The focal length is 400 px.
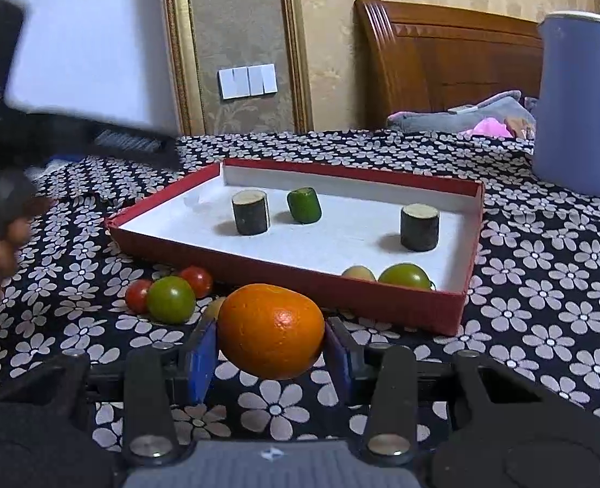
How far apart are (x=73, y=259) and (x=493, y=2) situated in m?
1.88

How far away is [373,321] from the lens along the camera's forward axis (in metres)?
0.26

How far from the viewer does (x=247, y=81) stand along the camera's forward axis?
3.668 feet

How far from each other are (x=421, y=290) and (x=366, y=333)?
0.04 metres

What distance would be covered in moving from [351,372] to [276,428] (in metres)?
0.11

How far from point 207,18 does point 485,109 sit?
0.99m

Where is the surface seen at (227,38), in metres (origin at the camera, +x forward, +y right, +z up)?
(1.053, -0.203, 0.595)

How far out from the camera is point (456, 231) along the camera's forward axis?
35.1 cm

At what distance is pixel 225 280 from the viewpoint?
0.31m

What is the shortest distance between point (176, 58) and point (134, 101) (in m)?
0.19

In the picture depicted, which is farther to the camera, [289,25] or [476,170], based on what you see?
[289,25]

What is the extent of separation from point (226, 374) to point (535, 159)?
1.621ft

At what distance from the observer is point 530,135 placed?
3.276 ft

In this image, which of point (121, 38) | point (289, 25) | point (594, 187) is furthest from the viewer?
point (289, 25)

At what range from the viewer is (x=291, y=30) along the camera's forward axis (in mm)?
1107

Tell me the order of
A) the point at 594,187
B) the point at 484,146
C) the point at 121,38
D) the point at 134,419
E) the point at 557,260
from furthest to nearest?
the point at 121,38, the point at 484,146, the point at 594,187, the point at 557,260, the point at 134,419

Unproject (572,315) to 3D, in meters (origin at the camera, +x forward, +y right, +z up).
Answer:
(0.233, 0.190, -0.051)

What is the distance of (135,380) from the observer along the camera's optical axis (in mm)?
75

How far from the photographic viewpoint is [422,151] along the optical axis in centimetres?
59.9

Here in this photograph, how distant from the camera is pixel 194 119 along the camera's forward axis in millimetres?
1089

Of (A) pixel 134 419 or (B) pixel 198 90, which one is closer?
(A) pixel 134 419

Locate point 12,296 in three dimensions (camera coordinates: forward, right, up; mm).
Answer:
(297, -258, -50)

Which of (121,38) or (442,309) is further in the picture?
(121,38)
